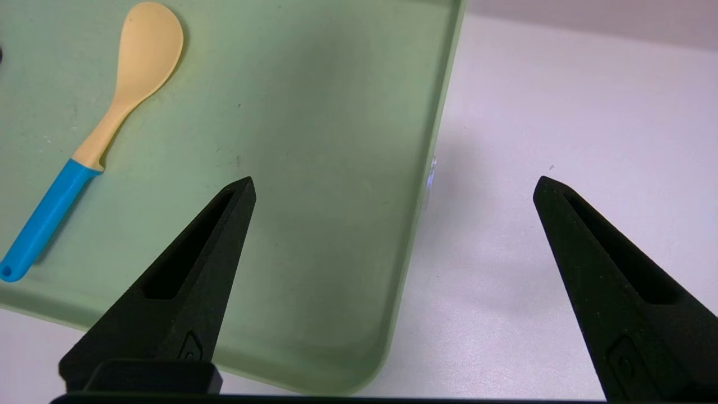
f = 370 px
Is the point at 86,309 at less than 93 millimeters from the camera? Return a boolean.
false
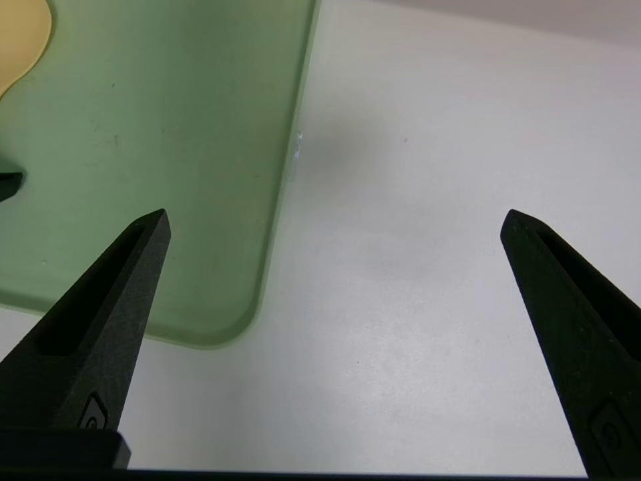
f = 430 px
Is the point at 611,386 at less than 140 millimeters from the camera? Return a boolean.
true
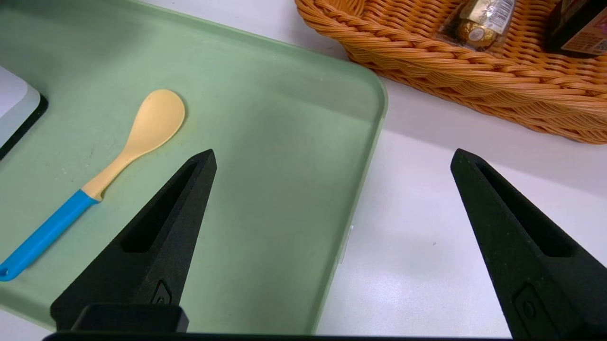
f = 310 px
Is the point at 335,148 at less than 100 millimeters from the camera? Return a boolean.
false
